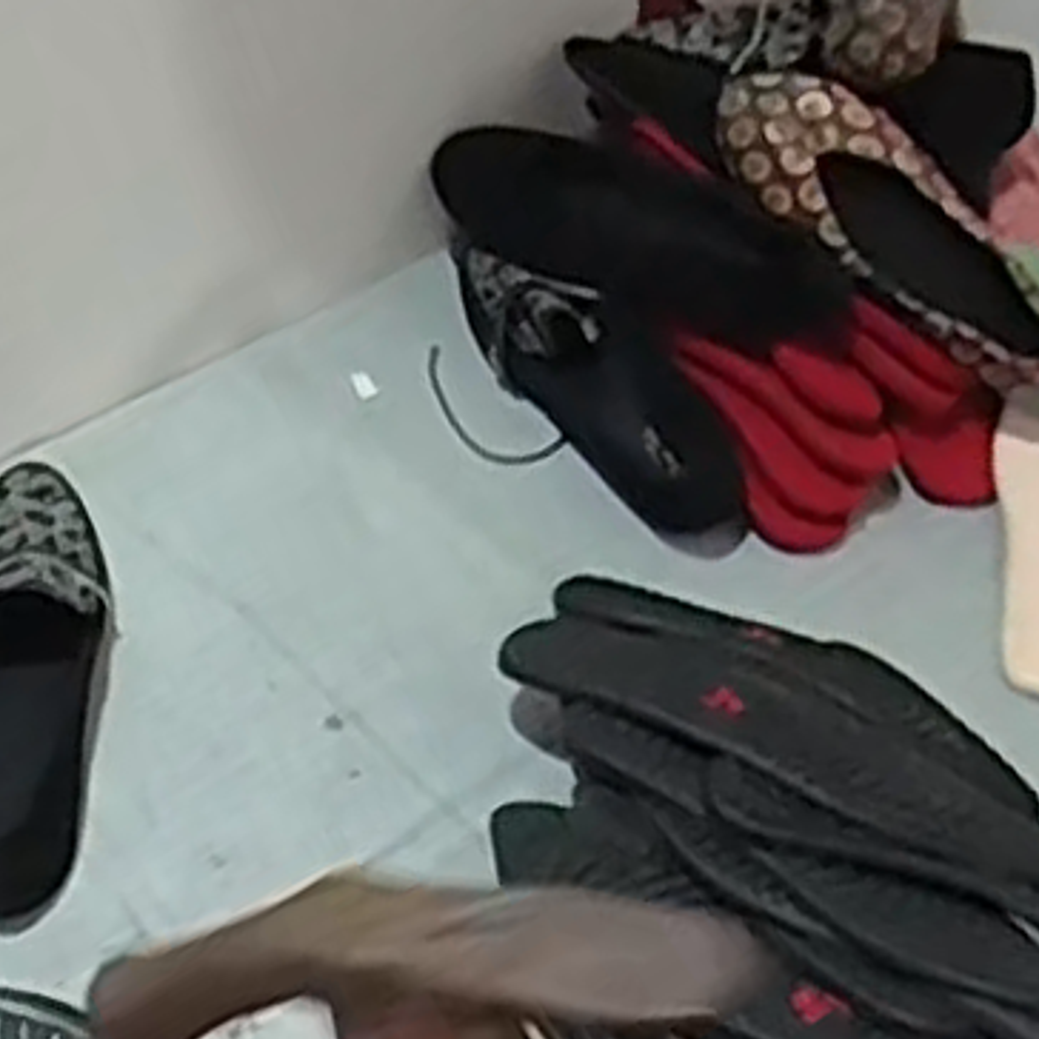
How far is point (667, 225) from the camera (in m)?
0.960
